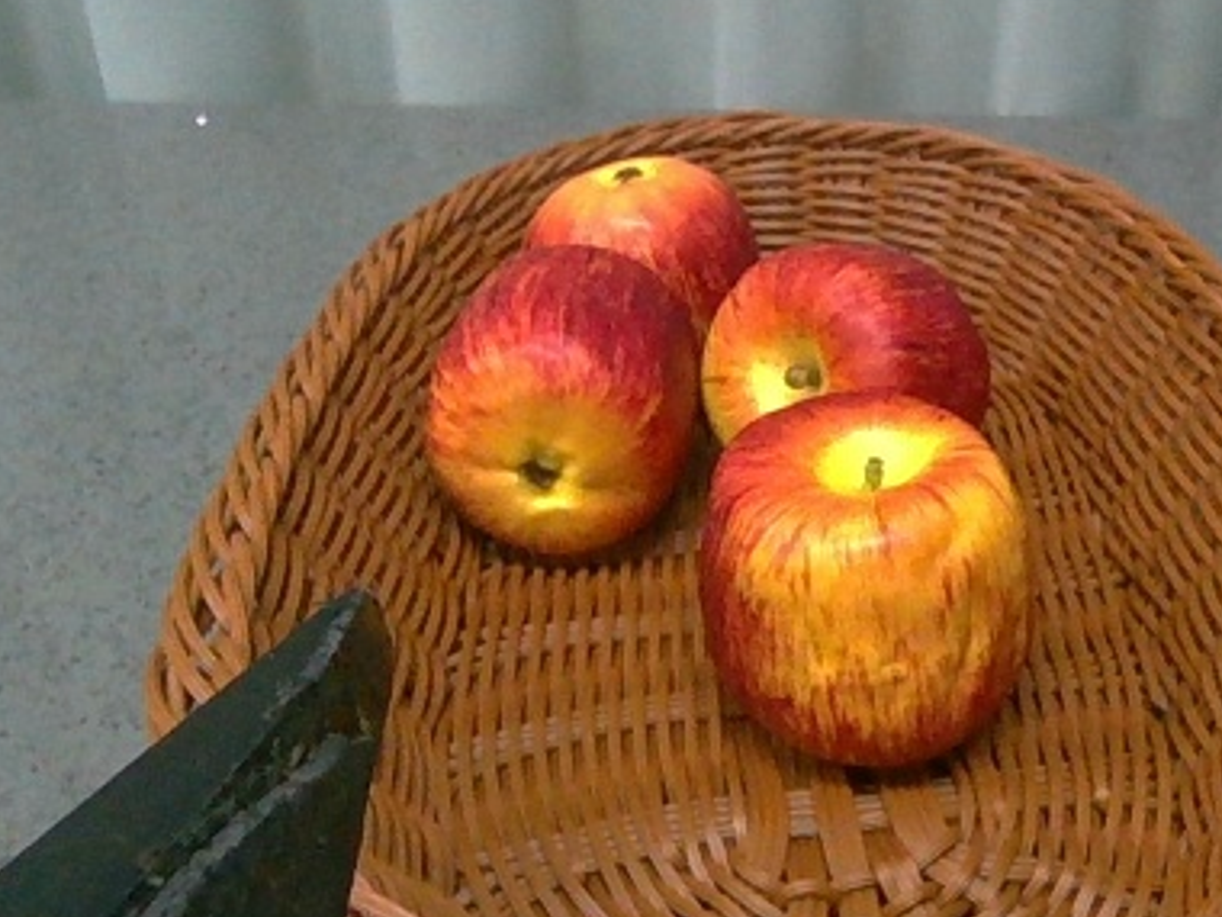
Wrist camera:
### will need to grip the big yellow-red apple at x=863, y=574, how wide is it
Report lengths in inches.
2.5 in

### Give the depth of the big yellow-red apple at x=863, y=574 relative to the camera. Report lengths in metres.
0.237 m

